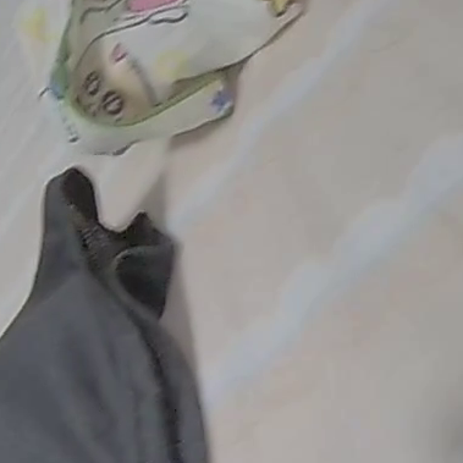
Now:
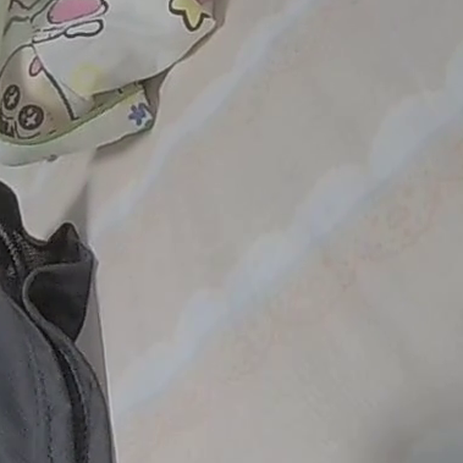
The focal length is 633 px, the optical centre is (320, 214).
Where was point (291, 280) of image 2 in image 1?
[406, 243]
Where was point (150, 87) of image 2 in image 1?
[231, 74]
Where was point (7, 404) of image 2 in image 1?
[89, 390]
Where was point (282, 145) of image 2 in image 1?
[384, 118]
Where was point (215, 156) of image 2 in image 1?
[309, 134]
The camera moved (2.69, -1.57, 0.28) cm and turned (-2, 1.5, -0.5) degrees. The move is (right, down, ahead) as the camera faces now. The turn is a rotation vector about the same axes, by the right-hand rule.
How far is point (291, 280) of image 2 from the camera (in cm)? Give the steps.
In image 1: (406, 243)
Lens distortion: small
Corrected for the turn = (406, 243) rotated by (2, -1.5, 0.5) degrees = (389, 221)
Disparity in x = 389 − 291 = 98 px
Pixels from centre = 389 − 320 = 69 px
Depth = (focal length × move right − pixels from centre × move ahead) ÷ disparity = (633 × 2.69 − 69 × 0.28) ÷ 98 = (1702.77 − 19.32) ÷ 98 = 1683.45 ÷ 98 = 17.2 cm
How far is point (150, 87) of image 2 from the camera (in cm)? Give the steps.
In image 1: (231, 74)
Lens distortion: small
Corrected for the turn = (231, 74) rotated by (2, -1.5, 0.5) degrees = (215, 49)
Disparity in x = 215 − 150 = 65 px
Pixels from centre = 215 − 320 = -105 px
Depth = (focal length × move right − pixels from centre × move ahead) ÷ disparity = (633 × 2.69 − (-105) × 0.28) ÷ 65 = (1702.77 − (-29.4)) ÷ 65 = 1732.17 ÷ 65 = 26.6 cm
